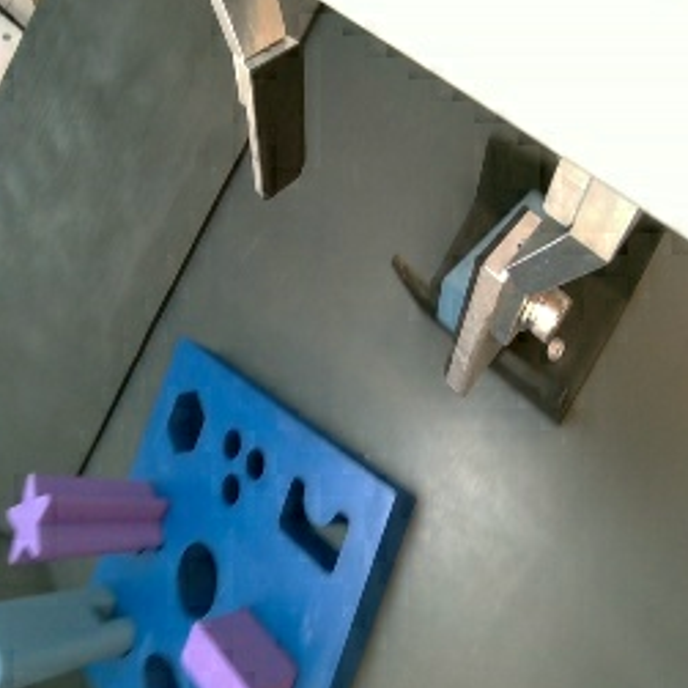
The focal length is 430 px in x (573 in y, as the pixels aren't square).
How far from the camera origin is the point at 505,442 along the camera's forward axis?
30.5 cm

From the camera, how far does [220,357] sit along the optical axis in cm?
42.4

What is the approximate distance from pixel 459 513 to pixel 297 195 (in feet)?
0.886

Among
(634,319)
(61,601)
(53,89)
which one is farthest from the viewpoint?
(53,89)

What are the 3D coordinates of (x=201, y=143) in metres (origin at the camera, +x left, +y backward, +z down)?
(0.153, -0.455, -0.161)

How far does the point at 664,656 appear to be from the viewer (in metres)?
0.248

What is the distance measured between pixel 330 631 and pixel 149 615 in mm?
166

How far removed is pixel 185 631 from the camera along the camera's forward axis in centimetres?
32.8

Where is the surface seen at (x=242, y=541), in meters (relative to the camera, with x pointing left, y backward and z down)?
(0.077, -0.322, 0.112)

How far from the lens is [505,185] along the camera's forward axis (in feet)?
1.044

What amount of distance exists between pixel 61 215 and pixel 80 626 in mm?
298

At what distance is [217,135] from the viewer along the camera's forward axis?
0.458m

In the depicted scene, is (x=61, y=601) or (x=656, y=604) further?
(x=61, y=601)

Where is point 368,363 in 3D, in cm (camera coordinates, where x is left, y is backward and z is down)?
(-2.1, -36.2, 1.2)

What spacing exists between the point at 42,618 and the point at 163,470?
11.3cm

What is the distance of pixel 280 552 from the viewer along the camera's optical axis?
0.307 m

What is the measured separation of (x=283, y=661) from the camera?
0.923 feet

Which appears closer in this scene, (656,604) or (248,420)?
(656,604)

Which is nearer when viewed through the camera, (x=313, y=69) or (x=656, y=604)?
(x=656, y=604)

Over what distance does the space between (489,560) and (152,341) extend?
1.260ft

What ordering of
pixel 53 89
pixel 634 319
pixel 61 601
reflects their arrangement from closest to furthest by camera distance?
pixel 634 319, pixel 61 601, pixel 53 89

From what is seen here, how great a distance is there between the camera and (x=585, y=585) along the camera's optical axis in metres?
0.269

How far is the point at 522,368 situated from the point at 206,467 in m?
0.246
